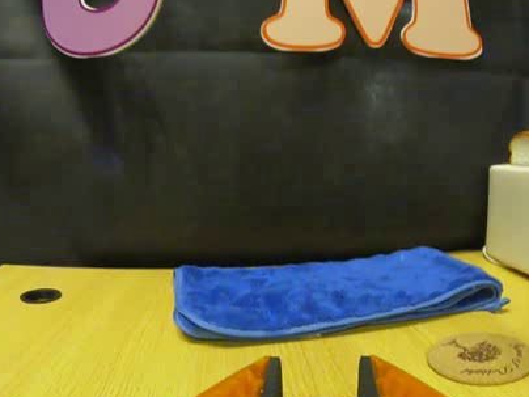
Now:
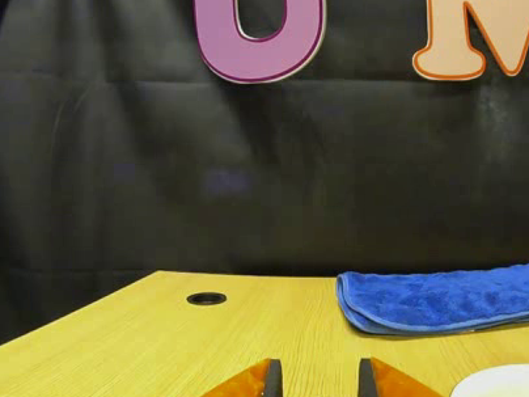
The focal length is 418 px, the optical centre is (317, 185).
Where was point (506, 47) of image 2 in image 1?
[370, 17]
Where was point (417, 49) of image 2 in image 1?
[267, 17]
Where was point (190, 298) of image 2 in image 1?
[24, 295]
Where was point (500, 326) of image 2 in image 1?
[352, 330]
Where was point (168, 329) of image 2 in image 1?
out of view
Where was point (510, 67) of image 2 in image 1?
[373, 38]
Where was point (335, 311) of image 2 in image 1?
[169, 311]
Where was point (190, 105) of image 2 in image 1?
[29, 83]
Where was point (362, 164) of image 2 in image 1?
[202, 145]
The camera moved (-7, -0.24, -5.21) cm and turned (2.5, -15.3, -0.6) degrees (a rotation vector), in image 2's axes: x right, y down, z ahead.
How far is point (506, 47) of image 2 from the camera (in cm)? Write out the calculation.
Match in image 1: (370, 17)
Lens distortion: too large to triangulate
Depth: about 56.2 cm
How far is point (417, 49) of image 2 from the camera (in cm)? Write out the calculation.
Match in image 1: (267, 17)
Lens distortion: too large to triangulate
Depth: about 58.0 cm
